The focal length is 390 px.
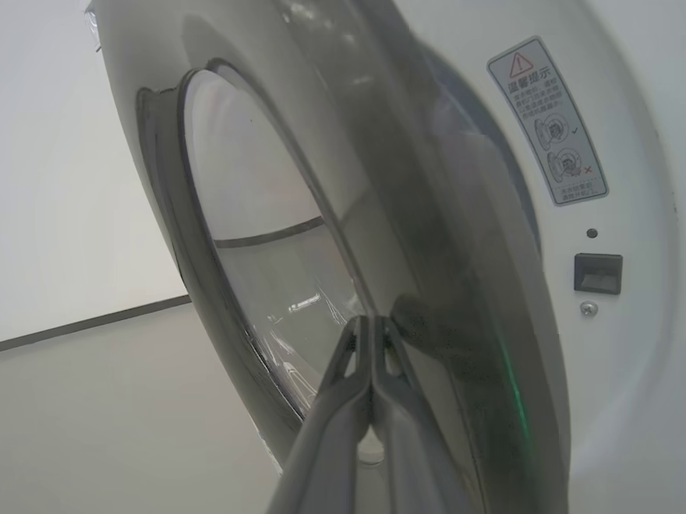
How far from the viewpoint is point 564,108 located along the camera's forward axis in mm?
169

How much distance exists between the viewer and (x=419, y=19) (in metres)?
0.19

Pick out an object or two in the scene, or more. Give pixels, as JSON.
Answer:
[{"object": "door", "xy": [422, 297]}]

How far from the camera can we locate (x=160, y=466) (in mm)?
769

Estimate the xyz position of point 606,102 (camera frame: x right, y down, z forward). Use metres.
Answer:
(0.111, -0.066, 0.156)

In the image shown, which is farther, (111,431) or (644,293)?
(111,431)

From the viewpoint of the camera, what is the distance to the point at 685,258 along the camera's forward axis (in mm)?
149

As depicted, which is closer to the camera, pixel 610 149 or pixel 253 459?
pixel 610 149

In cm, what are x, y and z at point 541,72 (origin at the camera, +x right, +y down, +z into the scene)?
(9.0, -8.4, 17.0)

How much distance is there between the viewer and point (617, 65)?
14.2 cm

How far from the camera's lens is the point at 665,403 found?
17.5 cm

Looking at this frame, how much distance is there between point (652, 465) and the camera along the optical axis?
188 mm

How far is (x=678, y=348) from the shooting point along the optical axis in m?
0.17

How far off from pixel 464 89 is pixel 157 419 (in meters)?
1.01

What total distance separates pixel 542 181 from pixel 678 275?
0.07 meters

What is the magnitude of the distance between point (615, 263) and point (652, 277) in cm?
1.7

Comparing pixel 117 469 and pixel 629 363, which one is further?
pixel 117 469

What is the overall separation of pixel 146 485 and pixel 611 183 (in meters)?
0.89
